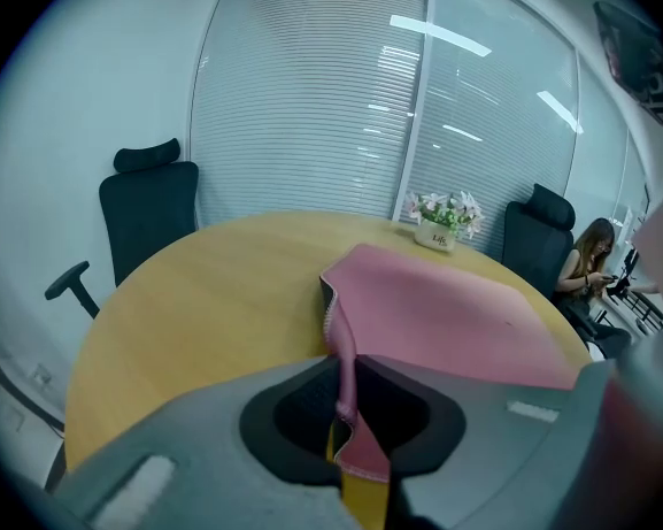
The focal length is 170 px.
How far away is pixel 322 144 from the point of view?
2.164ft

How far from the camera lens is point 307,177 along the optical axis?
73.4 centimetres

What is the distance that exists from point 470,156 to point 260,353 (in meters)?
1.01

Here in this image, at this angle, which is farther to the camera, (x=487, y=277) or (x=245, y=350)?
(x=487, y=277)

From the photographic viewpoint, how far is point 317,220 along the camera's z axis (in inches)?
23.99

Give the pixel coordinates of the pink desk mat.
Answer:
(445, 316)

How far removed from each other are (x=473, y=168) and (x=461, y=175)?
7.8 centimetres

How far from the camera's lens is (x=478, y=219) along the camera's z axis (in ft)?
1.22

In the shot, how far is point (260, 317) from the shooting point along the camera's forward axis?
19.8 cm

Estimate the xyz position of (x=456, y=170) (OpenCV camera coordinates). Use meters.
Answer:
(0.561, -0.438, 0.628)

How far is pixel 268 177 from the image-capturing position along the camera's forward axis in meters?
0.74

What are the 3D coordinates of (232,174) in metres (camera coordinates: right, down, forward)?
(-0.485, -0.447, 0.745)

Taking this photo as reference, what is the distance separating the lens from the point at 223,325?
0.591ft

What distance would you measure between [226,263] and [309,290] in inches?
6.68

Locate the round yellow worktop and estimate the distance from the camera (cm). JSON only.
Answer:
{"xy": [193, 305], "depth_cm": 19.9}

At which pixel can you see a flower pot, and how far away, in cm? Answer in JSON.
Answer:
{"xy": [441, 220], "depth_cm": 42.6}

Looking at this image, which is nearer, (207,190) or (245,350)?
(245,350)

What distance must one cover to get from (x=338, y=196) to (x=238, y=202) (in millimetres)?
508

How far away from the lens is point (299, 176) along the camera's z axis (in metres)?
0.73

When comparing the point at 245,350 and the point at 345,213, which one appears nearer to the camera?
the point at 245,350
